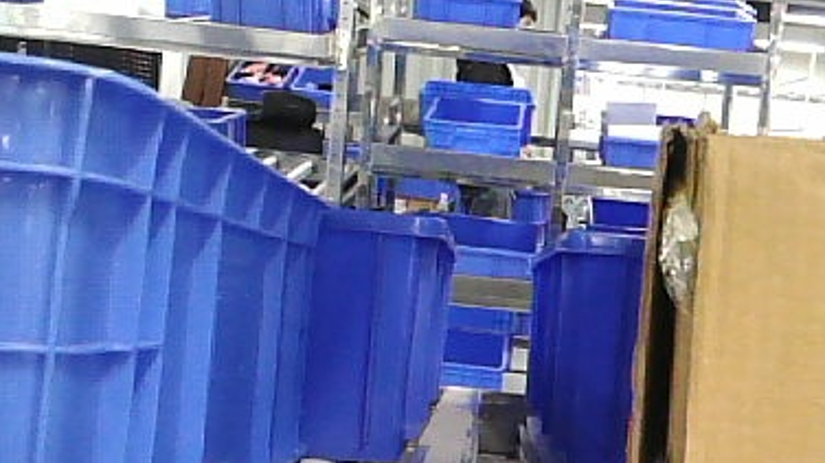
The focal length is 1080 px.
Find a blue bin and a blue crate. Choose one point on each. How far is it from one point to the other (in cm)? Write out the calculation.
Blue bin: pixel (586, 288), depth ≈ 74.4 cm
Blue crate: pixel (382, 262), depth ≈ 73.3 cm
Difference across the image ≈ 14.1 cm
Depth difference = 74.4 - 73.3 = 1.1 cm
Total distance = √(difference across the image² + depth difference²) = √(14.1² + 1.1²) = 14.1 cm
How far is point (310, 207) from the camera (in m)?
0.670
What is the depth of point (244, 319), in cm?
53.1
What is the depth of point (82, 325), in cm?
32.0
